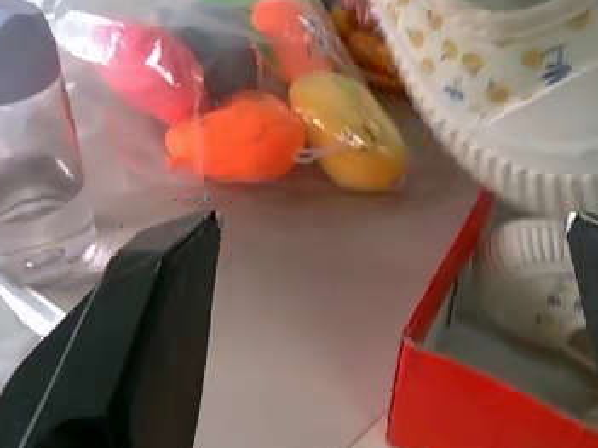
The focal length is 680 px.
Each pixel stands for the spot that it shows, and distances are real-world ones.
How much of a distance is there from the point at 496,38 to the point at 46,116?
210 millimetres

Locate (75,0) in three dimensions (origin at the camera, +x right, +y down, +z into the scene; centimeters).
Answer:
(-12.1, -12.2, 36.6)

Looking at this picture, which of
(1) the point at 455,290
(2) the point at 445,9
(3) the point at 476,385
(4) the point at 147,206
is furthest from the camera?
(4) the point at 147,206

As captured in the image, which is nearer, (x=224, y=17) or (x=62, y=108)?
(x=62, y=108)

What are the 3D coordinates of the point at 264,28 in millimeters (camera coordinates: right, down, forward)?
(-20, -120, 406)

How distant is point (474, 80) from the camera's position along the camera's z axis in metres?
0.164

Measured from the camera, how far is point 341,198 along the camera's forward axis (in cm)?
38.9

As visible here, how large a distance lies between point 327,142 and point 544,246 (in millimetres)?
146

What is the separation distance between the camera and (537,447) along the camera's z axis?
9.04 inches

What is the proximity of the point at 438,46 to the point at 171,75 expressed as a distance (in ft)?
0.708

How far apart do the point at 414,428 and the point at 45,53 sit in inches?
8.49

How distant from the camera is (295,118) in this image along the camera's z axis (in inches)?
15.25

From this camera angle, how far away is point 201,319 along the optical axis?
8.9 cm

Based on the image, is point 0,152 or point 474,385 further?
point 0,152

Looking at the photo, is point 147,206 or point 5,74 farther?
point 147,206

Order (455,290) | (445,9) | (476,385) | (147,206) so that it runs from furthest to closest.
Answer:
(147,206) > (455,290) > (476,385) > (445,9)

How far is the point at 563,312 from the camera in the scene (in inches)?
10.57

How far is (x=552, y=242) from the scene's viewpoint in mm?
274

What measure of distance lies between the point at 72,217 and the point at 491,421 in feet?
0.691

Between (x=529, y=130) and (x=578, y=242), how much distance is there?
73 mm

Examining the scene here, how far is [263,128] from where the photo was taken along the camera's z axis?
37.3cm

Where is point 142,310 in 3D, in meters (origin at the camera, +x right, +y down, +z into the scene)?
(-0.016, 0.009, 0.070)

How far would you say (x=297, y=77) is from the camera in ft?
1.344
